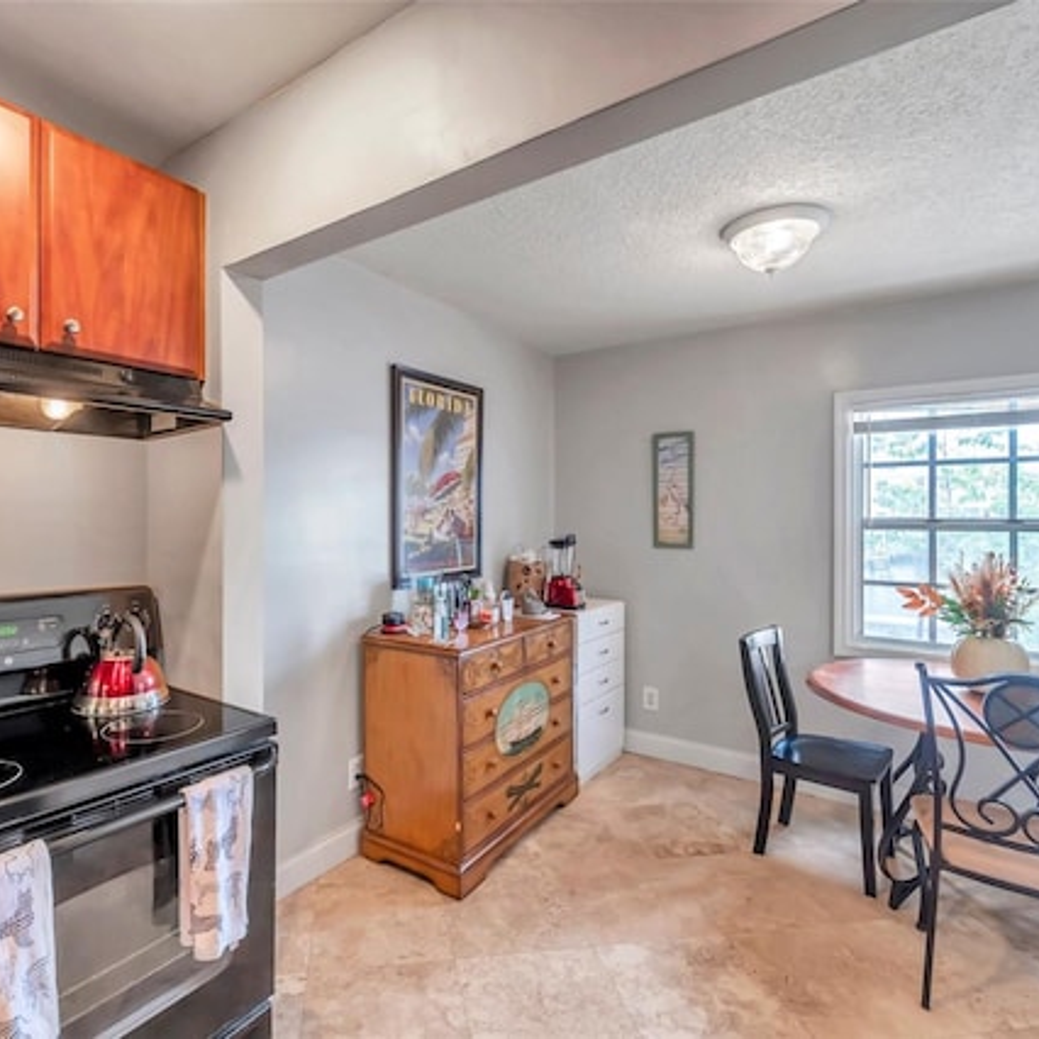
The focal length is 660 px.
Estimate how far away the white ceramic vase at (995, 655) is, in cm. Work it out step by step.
Edges: (950, 658), (1029, 658)
Real size ≈ 28.0 cm
Size in the image = 1029 − 950 = 79 px
Depth = focal length × real size ÷ size in the image = 660 × 28.0 ÷ 79 = 233.9 cm
